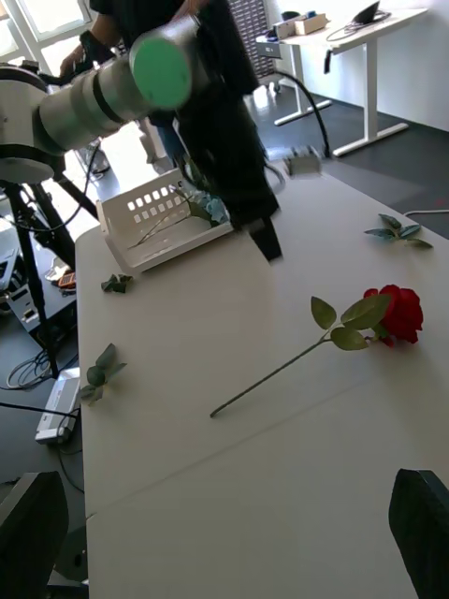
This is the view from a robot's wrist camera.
From the image, the width of the dark leaf seen at column 323, row 314 is estimated at 1.2 inches.
Tip to tip, the dark leaf seen at column 323, row 314 measures about 1.9 inches.
Measured from the camera, the dark leaf seen at column 323, row 314 is 21.3 inches away.
The camera sees the stem seen at column 322, row 340 at a depth of 22.5 inches.
